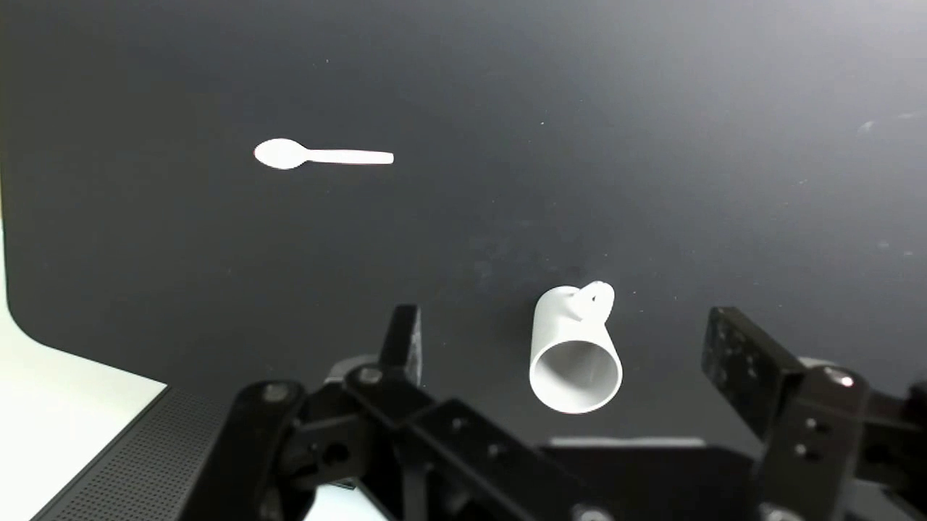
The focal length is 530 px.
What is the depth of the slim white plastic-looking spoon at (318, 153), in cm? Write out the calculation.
True size ≈ 15.2 cm
Edges: (254, 153), (392, 153)
Size in the image = 392 − 254 = 138 px
Depth = focal length × true size / size in the image = 530 × 15.2 / 138 = 58.4 cm
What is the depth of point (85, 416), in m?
1.107
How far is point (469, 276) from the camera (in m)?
0.615
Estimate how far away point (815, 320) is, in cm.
58.9
